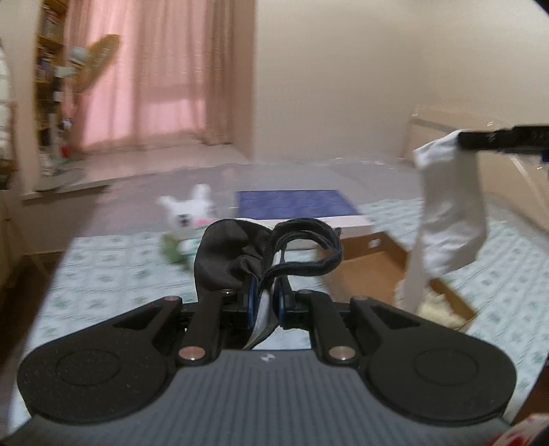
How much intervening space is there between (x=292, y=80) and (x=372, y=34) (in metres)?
0.700

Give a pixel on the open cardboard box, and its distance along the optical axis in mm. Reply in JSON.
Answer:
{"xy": [377, 268], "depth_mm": 573}

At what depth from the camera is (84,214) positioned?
3.929 feet

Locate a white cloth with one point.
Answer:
[446,213]

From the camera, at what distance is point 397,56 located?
1378 mm

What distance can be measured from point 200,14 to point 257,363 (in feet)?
7.463

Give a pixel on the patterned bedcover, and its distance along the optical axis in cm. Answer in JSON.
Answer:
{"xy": [113, 268], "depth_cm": 52.5}

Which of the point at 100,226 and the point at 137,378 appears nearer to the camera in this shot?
the point at 137,378

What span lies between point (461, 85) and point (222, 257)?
1.940 m

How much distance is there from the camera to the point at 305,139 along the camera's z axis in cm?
146.9

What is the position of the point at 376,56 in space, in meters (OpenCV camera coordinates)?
(0.727, -1.079, 1.348)

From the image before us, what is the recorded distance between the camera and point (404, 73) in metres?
1.455

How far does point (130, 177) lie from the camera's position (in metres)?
1.163

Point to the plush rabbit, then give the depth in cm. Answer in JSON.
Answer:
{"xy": [187, 211], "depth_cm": 53.2}

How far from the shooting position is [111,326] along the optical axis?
6.2cm

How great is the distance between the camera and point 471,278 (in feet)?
1.642

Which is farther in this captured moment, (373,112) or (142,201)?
(373,112)

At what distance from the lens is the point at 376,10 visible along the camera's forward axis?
1.176 metres

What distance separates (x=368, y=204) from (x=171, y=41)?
6.108 ft

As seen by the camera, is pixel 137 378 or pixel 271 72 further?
pixel 271 72

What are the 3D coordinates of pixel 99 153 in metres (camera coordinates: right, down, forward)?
(-1.366, -0.525, 1.704)
